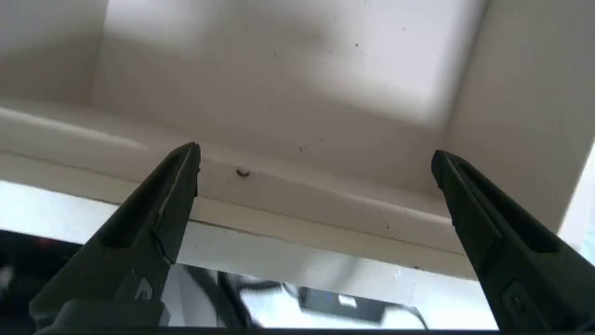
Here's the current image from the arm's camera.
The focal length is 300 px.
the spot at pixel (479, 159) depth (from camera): 245 mm.
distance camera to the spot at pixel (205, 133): 270 mm.
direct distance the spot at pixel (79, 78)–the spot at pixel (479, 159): 325 mm.
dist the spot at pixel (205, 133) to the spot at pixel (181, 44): 78 mm.
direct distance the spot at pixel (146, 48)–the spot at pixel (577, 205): 321 mm.
